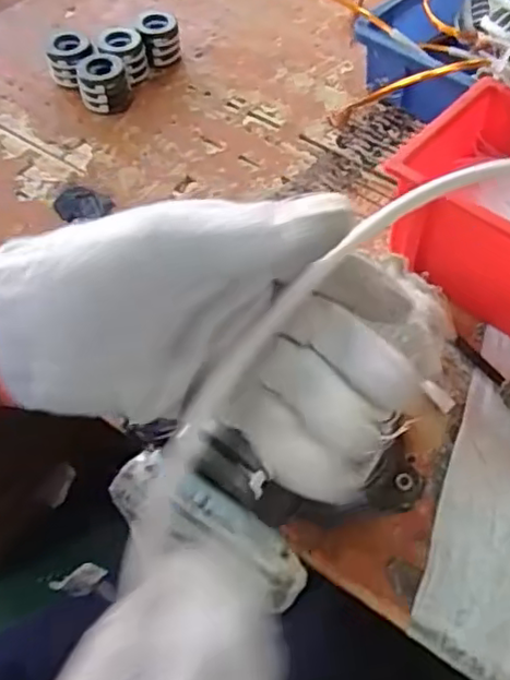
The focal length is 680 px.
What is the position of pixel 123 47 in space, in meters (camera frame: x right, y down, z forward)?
(-0.136, -0.311, 0.714)

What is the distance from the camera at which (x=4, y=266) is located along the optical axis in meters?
0.260

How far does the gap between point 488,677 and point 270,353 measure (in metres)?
0.273

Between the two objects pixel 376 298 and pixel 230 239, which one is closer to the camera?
pixel 230 239

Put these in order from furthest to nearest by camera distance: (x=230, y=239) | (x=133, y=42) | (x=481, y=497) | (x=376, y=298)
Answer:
(x=133, y=42)
(x=481, y=497)
(x=376, y=298)
(x=230, y=239)

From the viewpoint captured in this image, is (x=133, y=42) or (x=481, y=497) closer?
(x=481, y=497)

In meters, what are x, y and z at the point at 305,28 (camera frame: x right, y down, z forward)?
(0.064, -0.385, 0.808)

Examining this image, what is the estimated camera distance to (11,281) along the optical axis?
0.256m

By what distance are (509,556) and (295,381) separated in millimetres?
258

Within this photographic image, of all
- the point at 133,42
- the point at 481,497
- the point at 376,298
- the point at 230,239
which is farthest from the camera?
the point at 133,42

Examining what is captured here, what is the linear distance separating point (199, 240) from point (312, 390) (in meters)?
0.084

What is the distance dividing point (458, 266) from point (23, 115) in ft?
1.581

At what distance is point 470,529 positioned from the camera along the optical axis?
0.461m

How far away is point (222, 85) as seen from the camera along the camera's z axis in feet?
2.447

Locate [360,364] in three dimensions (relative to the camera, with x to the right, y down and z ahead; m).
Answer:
(0.043, 0.009, 0.266)

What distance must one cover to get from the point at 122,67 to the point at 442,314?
0.438 metres

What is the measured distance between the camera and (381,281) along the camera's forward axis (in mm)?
305

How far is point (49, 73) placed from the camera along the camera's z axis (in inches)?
29.71

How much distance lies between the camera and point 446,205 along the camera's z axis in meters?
0.477

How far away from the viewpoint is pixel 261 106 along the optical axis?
72.2cm

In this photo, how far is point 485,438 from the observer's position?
1.627 ft

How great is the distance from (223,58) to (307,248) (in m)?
0.623
